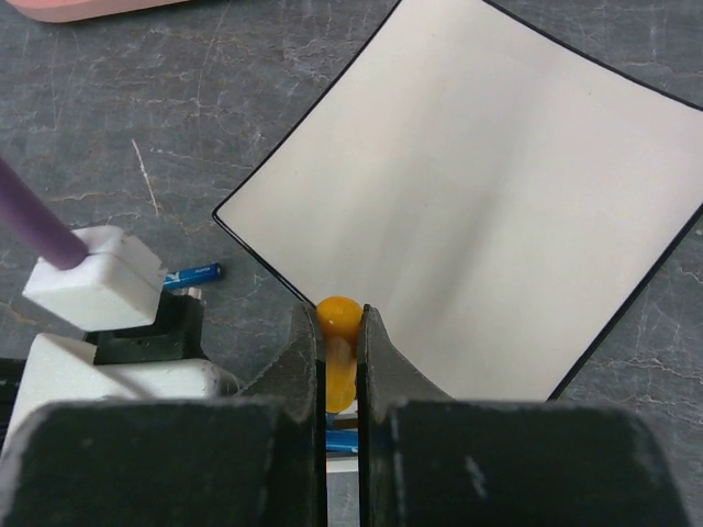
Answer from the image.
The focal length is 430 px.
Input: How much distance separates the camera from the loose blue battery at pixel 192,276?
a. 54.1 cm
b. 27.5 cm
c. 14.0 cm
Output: b
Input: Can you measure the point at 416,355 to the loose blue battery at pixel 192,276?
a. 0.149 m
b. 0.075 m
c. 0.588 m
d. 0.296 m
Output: a
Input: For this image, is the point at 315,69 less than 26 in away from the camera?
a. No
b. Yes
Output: b
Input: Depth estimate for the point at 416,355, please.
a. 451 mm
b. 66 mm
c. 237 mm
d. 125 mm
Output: c
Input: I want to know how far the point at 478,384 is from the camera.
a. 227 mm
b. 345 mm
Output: a
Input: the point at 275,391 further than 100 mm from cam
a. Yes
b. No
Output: b
